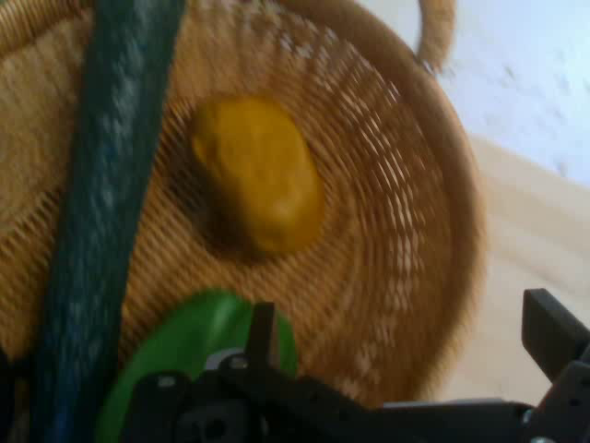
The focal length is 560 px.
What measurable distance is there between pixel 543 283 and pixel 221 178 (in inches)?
7.79

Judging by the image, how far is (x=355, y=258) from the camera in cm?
31.4

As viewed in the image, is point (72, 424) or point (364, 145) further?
point (364, 145)

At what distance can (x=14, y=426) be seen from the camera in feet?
0.86

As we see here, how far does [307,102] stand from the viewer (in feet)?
1.09

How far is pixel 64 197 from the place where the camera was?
250 millimetres

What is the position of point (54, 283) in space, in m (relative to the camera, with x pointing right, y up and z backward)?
(-0.106, -0.028, -0.247)

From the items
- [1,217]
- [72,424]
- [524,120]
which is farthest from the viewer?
[524,120]

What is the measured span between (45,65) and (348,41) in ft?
0.51

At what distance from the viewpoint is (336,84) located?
32.1 centimetres

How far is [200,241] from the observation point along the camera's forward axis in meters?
0.31

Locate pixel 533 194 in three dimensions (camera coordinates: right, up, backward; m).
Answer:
(0.146, 0.016, -0.346)

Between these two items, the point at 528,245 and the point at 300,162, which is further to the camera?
the point at 528,245

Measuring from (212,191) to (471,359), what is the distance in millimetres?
168

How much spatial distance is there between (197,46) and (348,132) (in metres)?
0.10

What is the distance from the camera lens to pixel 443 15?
246mm

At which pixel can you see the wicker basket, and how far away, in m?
(406, 231), 0.305 m

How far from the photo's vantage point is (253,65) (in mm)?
331
